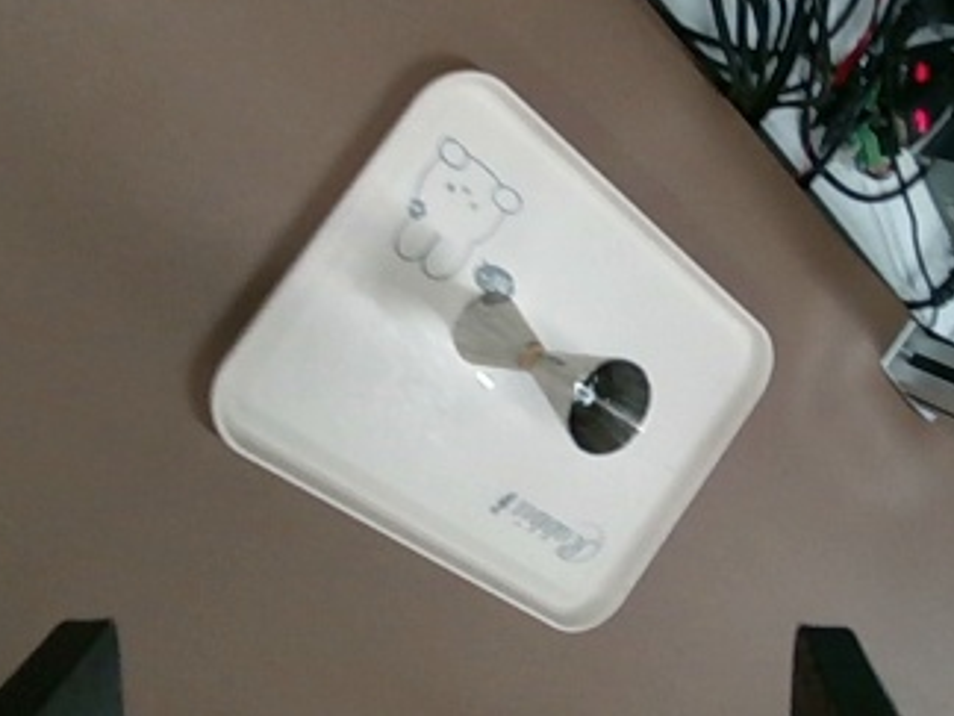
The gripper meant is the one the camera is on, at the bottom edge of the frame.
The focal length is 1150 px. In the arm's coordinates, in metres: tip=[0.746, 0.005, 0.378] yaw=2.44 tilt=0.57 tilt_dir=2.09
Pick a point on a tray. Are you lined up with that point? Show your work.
Tray: at (343, 384)
Where the gripper would land: (36, 209)
Offset right in the picture ≈ 0.131 m
Offset up in the picture ≈ -0.108 m
Picture right, in the arm's axes = (cos(yaw), sin(yaw)) = (cos(2.44), sin(2.44)) = (-0.764, 0.645)
Picture up, in the arm's axes = (-sin(yaw), cos(yaw)) = (-0.645, -0.764)
Move = offset right · picture right + offset up · picture up = 0.131 · (-0.764, 0.645) + (-0.108) · (-0.645, -0.764) = (-0.030, 0.167) m
New position = tip + move = (0.746, 0.005) + (-0.030, 0.167) = (0.716, 0.172) m
Distance to move = √((-0.030)² + 0.167²) = 0.170 m
Lined up (within 0.02 m)? 0.170 ≥ 0.02, so no
